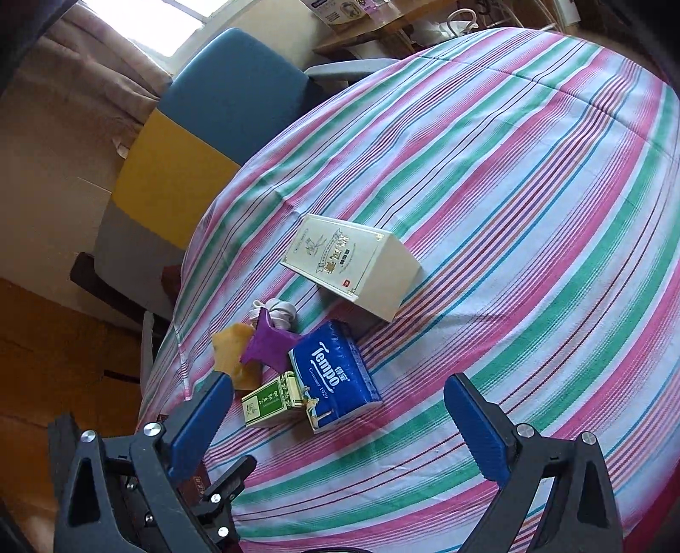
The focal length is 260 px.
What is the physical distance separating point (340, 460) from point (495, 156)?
0.28 meters

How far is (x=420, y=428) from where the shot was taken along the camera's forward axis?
0.15 m

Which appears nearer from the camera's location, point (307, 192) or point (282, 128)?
point (307, 192)

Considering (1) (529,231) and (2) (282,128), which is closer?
(1) (529,231)

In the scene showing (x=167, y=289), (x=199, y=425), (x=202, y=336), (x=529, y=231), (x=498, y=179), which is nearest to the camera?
(x=199, y=425)

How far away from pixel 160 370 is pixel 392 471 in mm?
578

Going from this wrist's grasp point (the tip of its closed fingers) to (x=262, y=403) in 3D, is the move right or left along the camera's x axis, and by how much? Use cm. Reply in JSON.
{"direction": "left", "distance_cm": 6.7}

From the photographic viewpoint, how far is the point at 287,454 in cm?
21.0

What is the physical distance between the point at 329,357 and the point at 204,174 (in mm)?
810

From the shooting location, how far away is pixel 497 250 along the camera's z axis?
156 mm

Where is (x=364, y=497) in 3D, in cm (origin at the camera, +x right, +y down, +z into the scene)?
(2.0, 14.9, 15.2)

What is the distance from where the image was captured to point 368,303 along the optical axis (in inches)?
6.55

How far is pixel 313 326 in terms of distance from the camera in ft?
0.80

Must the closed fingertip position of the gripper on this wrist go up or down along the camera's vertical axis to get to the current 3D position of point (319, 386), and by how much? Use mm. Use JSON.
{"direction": "down", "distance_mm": 28}

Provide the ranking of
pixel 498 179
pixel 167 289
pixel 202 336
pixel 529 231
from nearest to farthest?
pixel 529 231, pixel 498 179, pixel 202 336, pixel 167 289

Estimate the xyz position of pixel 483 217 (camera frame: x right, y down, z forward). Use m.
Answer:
(0.109, -0.061, 0.168)

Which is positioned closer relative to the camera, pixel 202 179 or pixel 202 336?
pixel 202 336

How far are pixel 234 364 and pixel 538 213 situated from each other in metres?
0.31

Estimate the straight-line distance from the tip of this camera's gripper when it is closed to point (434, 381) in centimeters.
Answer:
7.1

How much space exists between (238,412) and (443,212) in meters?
0.30

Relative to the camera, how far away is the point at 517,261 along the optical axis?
144mm

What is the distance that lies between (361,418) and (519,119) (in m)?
0.30

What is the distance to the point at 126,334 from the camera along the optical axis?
121.1 cm

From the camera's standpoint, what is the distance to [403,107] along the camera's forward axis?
0.26 meters

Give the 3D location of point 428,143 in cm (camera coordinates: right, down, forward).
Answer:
(9.2, -15.6, 22.1)

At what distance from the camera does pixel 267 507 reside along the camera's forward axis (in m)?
0.20

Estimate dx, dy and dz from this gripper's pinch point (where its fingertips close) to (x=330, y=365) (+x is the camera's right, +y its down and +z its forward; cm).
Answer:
(-0.6, 1.2, 5.2)
